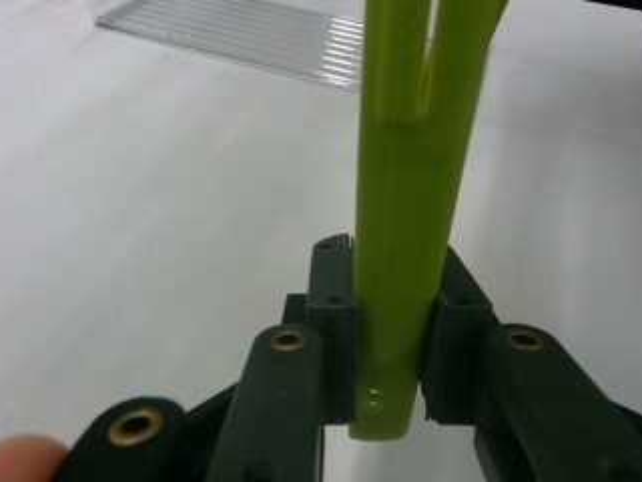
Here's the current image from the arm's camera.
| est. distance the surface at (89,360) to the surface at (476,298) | 5.7 in |
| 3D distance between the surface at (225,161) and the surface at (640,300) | 8.4 in |
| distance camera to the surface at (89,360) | 6.4 in |
